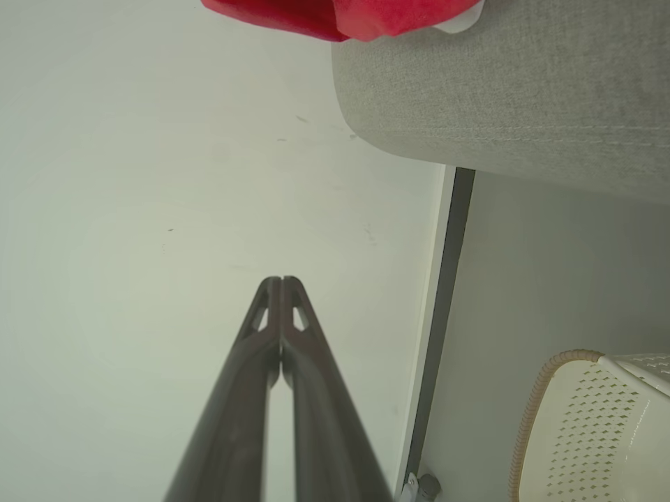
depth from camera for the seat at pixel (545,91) about 16.8 cm
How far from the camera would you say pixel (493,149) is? about 23.2 cm
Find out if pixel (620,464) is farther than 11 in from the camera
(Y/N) Y
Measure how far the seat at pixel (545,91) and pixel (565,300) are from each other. about 47.5 cm
